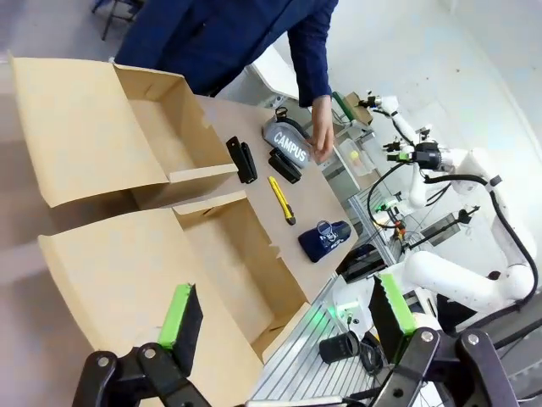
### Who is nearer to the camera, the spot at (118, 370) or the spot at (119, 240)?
The spot at (118, 370).

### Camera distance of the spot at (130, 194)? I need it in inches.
Around 18.1 in.

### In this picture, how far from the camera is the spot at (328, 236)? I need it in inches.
Around 30.8 in.

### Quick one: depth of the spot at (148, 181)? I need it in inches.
Around 15.1 in.

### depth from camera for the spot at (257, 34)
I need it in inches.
Around 27.0 in.

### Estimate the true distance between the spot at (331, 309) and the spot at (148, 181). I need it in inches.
Around 31.7 in.

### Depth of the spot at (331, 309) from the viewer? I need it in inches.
Around 39.0 in.

